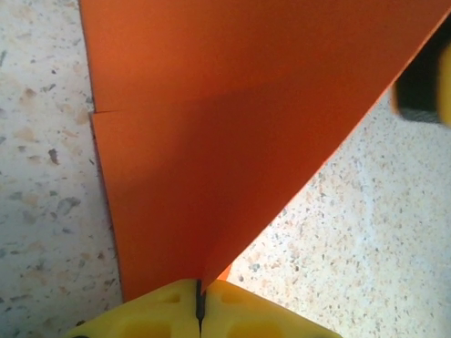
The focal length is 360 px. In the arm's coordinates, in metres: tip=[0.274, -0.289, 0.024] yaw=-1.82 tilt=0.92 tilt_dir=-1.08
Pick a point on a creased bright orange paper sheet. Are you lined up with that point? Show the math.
Creased bright orange paper sheet: at (198, 25)
Going straight down, the gripper lands at: (168, 289)
Error right in the image: about -0.006 m (measured parallel to the ground, though from here the point appears right of the landing spot)
Error up in the image: about 0.072 m
Image right, in the arm's axes = (cos(yaw), sin(yaw)) = (cos(-1.82), sin(-1.82)) = (-0.247, -0.969)
Image up, in the arm's axes = (-sin(yaw), cos(yaw)) = (0.969, -0.247)
Move = error right * image right + error up * image up = -0.006 * (-0.247, -0.969) + 0.072 * (0.969, -0.247) = (0.071, -0.012) m
Goal = tip + move = (0.274, -0.289) + (0.071, -0.012) = (0.345, -0.301) m
Distance to move = sqrt(0.071^2 + (-0.012)^2) = 0.072 m
Lined up (within 0.02 m)? 0.072 >= 0.02, so no
